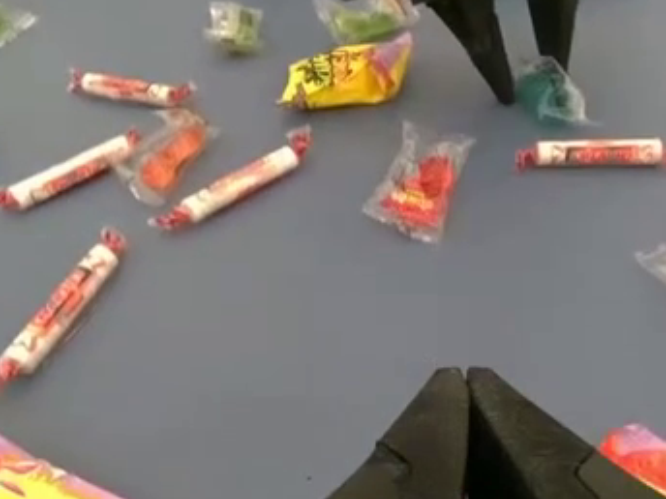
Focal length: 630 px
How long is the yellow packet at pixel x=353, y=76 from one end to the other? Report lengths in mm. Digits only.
73
